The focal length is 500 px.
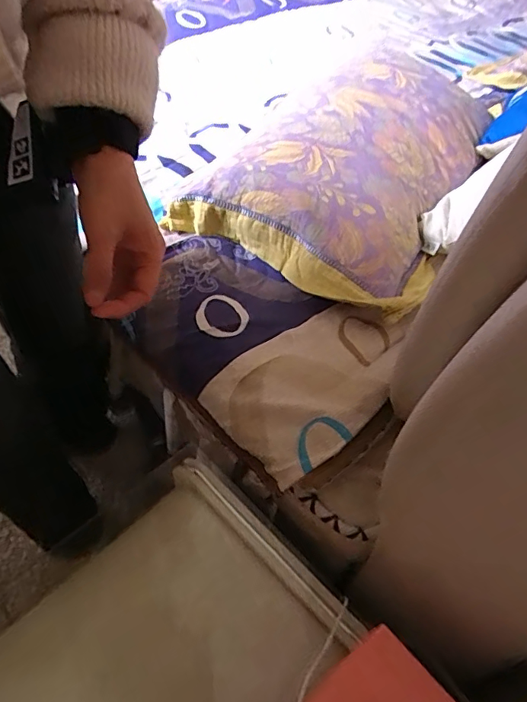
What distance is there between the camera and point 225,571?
56.6cm

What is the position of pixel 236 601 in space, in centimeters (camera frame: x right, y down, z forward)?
(-3.0, 27.9, 55.1)

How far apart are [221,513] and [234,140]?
0.750 metres

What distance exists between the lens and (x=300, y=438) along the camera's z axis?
58.1cm

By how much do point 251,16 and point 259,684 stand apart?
4.814 ft

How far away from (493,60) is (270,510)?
4.239 feet

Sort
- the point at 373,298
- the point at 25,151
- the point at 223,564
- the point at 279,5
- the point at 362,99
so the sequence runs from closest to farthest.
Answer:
the point at 25,151
the point at 223,564
the point at 373,298
the point at 362,99
the point at 279,5

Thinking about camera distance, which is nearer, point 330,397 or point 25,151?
point 25,151

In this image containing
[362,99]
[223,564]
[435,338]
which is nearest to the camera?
[435,338]

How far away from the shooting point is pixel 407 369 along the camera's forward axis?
528 mm

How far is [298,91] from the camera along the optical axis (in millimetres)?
976

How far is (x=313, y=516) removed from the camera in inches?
22.82

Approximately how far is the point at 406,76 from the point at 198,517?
887 millimetres

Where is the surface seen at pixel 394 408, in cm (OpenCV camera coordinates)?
(15.8, 6.9, 59.7)

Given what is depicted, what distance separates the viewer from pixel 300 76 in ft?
3.818

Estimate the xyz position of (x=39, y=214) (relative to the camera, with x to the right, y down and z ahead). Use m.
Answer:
(-0.283, -0.172, 0.625)

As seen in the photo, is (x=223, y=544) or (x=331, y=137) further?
(x=331, y=137)

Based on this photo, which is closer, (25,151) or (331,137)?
(25,151)

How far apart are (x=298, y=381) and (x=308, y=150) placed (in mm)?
389

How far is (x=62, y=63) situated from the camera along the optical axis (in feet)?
1.052

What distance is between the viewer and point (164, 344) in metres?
0.686

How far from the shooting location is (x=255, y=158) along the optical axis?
0.777m

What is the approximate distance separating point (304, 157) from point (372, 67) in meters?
0.323
